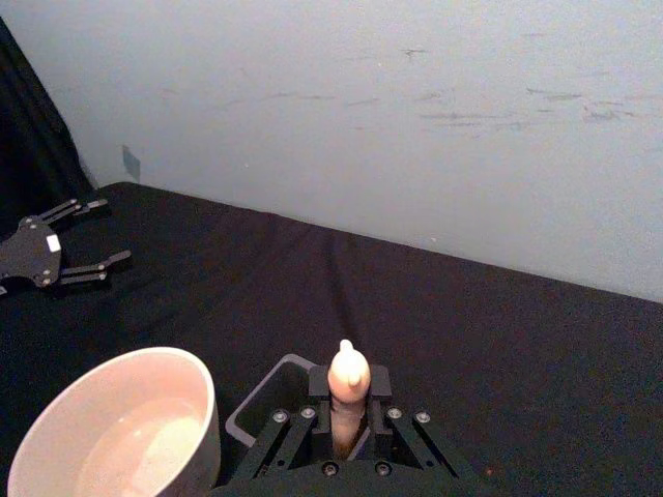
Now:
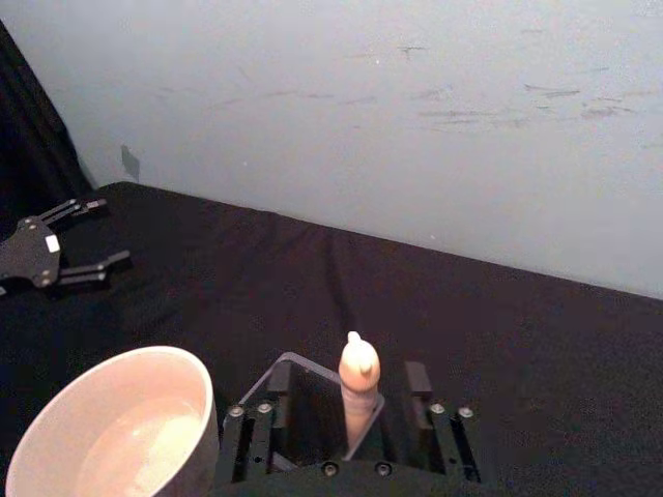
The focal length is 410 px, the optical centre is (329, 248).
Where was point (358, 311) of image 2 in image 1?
[360, 312]
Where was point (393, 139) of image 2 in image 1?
[394, 141]
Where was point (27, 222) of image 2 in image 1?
[28, 221]
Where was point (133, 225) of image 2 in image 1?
[134, 225]
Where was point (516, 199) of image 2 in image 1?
[517, 201]
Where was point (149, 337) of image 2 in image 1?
[151, 337]
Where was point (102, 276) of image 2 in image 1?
[102, 276]
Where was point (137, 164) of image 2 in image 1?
[138, 164]
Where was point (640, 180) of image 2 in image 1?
[641, 183]
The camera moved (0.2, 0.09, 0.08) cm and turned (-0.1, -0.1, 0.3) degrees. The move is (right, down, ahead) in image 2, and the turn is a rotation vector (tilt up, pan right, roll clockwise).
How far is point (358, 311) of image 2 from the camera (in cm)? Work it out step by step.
Match in image 1: (360, 312)
Lens distortion: small
With the camera's turn undone = (360, 312) rotated by (0.1, 0.1, -0.3) degrees = (361, 311)
Shift in x = 361 - 358 = 3 px, too small to triangulate
Estimated depth ≈ 41.6 cm
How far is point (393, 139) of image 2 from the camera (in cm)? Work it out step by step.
Match in image 1: (394, 141)
Lens distortion: small
With the camera's turn undone = (394, 141) rotated by (0.1, 0.1, -0.3) degrees = (394, 140)
Shift in x = 394 - 393 = 1 px, too small to triangulate
Estimated depth ≈ 43.4 cm
